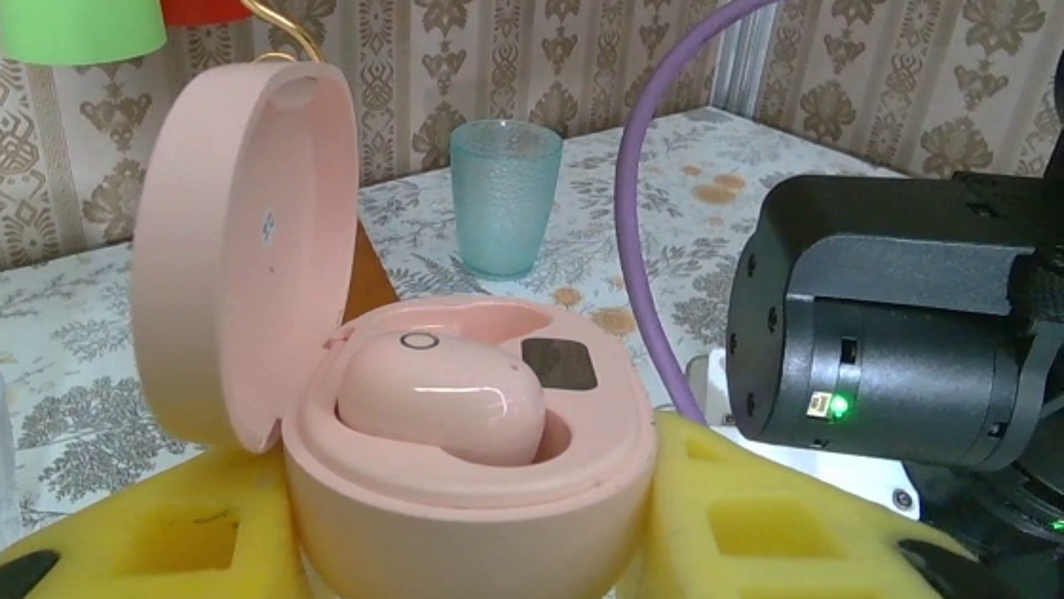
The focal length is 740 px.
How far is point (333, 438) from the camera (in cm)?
6.9
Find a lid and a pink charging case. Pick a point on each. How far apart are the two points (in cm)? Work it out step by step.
Lid: pixel (263, 318), depth ~ 8.0 cm
Pink charging case: pixel (449, 550), depth ~ 6.2 cm
Difference in the image plane ~ 2.6 cm
Depth difference = 8.0 - 6.2 = 1.8 cm
Straight-line distance = sqrt(difference in the image plane**2 + depth difference**2) = sqrt(2.6**2 + 1.8**2) = 3.2 cm
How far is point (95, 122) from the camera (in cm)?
52.6
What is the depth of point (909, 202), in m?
0.182
